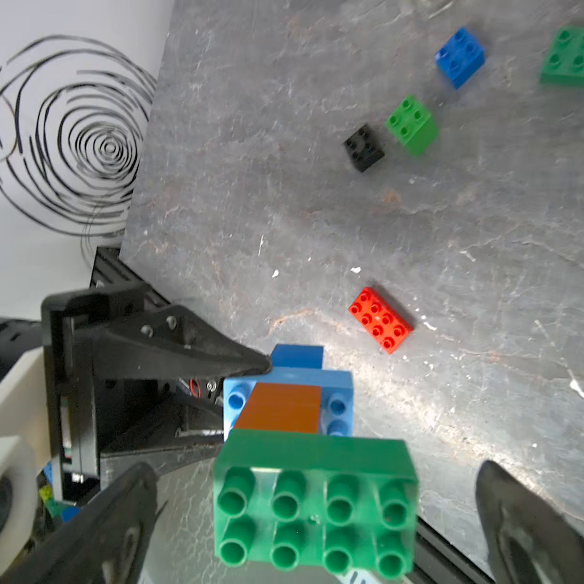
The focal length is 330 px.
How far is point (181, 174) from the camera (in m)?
0.531
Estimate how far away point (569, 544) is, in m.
0.064
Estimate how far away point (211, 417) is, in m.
0.193
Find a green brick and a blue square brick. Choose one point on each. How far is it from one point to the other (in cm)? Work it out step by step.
Green brick: at (314, 495), depth ≈ 10.0 cm
Blue square brick: at (460, 57), depth ≈ 29.6 cm
Difference across the image ≈ 28.7 cm
Depth difference = 29.6 − 10.0 = 19.6 cm
Total distance = √(difference across the image² + depth difference²) = √(28.7² + 19.6²) = 34.8 cm
